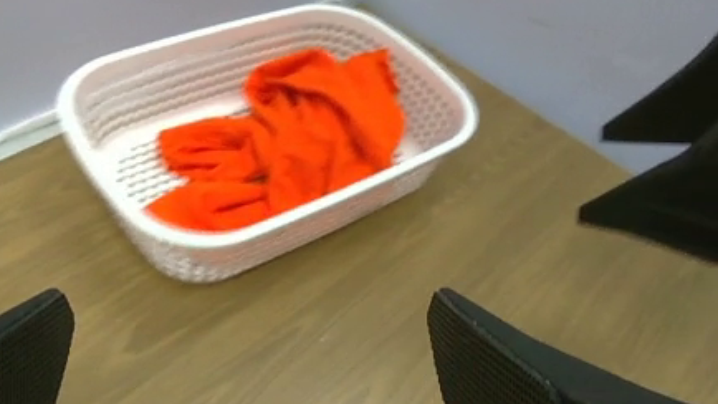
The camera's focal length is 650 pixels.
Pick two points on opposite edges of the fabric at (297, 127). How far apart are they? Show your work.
Physical size ≈ 23.8 cm
Endpoints: (178, 174), (396, 90)
Apparent size = √((396 − 178)² + (174 − 90)²) = 234 px
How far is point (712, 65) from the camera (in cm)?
38.2
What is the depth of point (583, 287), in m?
0.60
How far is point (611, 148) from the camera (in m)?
0.73
